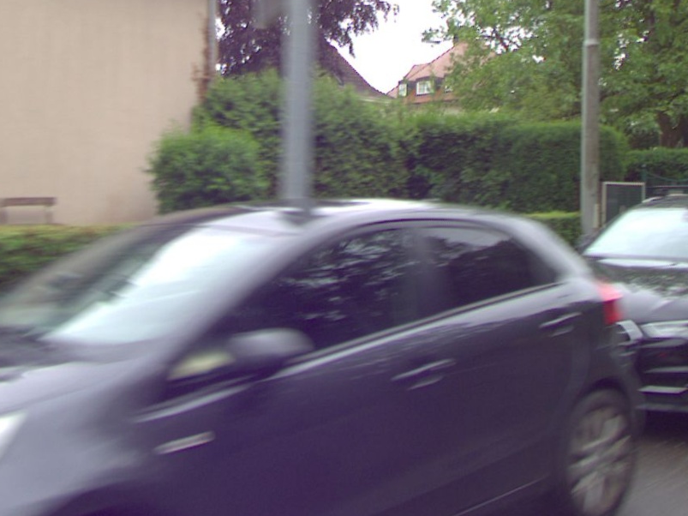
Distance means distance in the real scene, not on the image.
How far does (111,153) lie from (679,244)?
37.4 ft

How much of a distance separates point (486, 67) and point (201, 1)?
964 inches

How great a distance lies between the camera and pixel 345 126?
738 inches

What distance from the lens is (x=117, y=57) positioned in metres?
15.9

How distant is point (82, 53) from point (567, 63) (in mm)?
16112

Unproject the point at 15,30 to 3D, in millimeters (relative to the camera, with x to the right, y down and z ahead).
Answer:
(-5887, -3908, 14403)

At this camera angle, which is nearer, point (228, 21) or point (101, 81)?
point (101, 81)

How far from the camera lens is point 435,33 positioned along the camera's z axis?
43.2m

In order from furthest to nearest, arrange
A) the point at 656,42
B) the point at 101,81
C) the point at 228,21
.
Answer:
the point at 228,21 > the point at 656,42 > the point at 101,81

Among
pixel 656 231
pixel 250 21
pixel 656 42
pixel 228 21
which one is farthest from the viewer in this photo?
pixel 228 21

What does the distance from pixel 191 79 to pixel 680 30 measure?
16.5 m

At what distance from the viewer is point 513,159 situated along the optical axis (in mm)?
18802

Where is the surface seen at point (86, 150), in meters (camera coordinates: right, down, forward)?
(-4.90, -1.95, 15.61)

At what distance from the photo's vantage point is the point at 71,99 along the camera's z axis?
15302mm

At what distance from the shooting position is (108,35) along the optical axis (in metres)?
15.7

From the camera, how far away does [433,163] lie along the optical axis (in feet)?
67.9

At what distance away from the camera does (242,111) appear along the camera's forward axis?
16.9 metres

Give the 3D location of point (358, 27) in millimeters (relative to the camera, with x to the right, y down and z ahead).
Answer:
(863, -14447, 54810)

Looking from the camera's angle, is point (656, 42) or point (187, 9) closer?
point (187, 9)

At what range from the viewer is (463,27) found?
138 ft

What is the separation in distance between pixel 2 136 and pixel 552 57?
15.3 metres

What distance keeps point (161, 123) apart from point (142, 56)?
1.35 metres

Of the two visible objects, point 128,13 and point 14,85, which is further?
point 128,13
